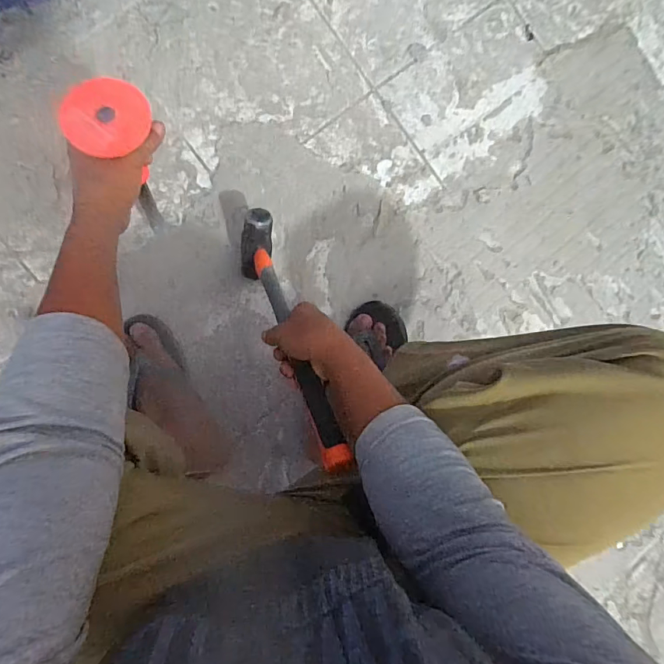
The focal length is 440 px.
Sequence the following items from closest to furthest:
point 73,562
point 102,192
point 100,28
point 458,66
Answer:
point 73,562 → point 102,192 → point 100,28 → point 458,66

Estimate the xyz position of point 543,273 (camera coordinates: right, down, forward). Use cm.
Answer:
(36.3, -10.1, 80.7)

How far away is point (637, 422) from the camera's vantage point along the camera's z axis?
354mm

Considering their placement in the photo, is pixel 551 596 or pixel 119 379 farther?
pixel 119 379

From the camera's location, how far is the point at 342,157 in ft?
2.362

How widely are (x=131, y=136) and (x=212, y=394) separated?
0.388m

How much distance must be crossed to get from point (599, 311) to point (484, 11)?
55.3 cm

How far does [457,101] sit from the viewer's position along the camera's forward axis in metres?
0.772

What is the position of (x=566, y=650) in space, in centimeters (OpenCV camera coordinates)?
(12.2, 16.9, 24.1)

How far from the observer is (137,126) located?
39.5 centimetres

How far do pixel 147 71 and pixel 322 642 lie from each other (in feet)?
2.443

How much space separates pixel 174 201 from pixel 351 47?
38.5 centimetres

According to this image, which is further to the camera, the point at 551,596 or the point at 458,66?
the point at 458,66

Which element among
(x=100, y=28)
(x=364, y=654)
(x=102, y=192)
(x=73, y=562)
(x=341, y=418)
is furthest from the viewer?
(x=100, y=28)

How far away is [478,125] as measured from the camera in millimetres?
780

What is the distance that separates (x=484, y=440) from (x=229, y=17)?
2.339ft

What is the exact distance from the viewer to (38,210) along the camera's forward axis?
1.999 ft

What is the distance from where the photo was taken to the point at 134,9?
0.644m

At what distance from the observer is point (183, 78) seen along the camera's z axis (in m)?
0.664

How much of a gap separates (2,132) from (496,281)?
800 mm

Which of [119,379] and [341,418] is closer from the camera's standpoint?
[119,379]

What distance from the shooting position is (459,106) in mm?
773

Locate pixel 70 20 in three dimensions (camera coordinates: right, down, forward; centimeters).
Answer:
(-38.0, -44.8, 61.4)
